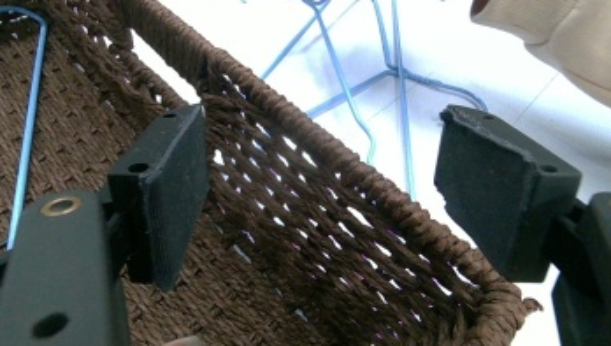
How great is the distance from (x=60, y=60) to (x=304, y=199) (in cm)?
25.3

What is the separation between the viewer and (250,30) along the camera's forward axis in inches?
14.68

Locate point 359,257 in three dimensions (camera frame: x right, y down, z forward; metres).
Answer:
(0.021, 0.034, 0.153)

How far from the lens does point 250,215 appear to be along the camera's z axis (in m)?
0.20

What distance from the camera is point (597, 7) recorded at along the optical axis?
9.88 inches

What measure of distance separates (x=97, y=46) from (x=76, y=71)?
62mm

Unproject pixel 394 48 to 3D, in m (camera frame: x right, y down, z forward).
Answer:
(0.094, -0.132, 0.402)

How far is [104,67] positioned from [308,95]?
0.524ft

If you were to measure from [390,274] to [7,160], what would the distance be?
0.24 meters

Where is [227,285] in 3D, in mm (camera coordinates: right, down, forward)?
(-44, 63, 215)

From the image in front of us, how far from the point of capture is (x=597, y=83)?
0.893ft

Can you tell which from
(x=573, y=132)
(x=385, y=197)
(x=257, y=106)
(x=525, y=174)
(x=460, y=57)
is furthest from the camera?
(x=460, y=57)

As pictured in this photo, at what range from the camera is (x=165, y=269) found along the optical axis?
0.278 ft

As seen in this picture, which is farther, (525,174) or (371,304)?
(371,304)

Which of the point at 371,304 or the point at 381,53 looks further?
the point at 381,53

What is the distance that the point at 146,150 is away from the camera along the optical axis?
3.30 inches

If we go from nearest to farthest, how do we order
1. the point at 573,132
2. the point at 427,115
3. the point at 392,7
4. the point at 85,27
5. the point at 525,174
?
the point at 525,174 < the point at 85,27 < the point at 427,115 < the point at 573,132 < the point at 392,7

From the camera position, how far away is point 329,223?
15.7 cm

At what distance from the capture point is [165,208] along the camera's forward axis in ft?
0.27

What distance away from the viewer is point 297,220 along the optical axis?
172 millimetres

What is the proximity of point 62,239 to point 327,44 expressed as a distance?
0.35m

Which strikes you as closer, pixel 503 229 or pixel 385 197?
pixel 503 229

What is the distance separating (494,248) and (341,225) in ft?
0.23
